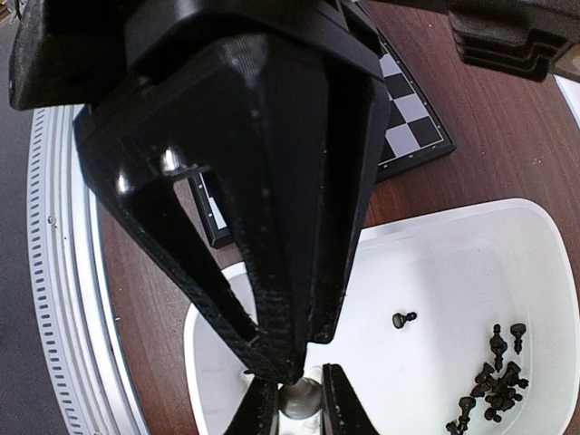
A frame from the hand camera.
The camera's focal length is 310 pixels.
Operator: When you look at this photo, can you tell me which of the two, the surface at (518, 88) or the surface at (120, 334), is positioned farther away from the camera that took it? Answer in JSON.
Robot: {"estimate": "surface at (518, 88)"}
